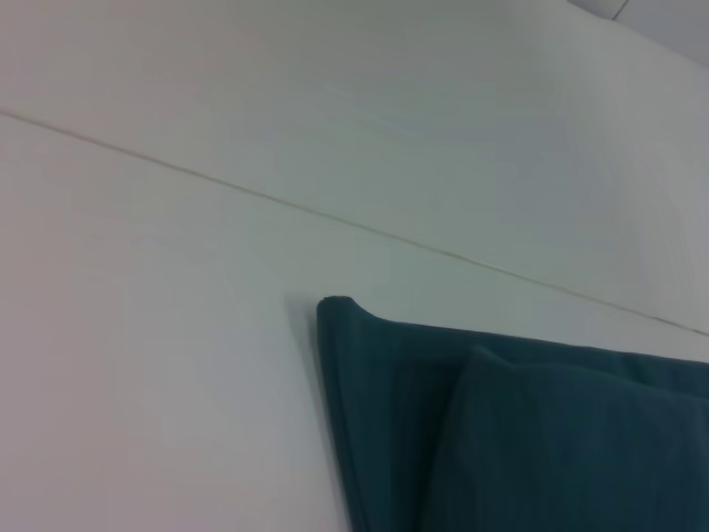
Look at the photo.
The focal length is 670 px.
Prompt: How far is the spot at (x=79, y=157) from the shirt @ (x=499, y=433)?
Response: Just about 7.8 in.

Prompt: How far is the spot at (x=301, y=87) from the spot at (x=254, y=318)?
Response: Just about 7.6 in.

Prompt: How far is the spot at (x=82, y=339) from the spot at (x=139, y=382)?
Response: Just about 0.9 in.

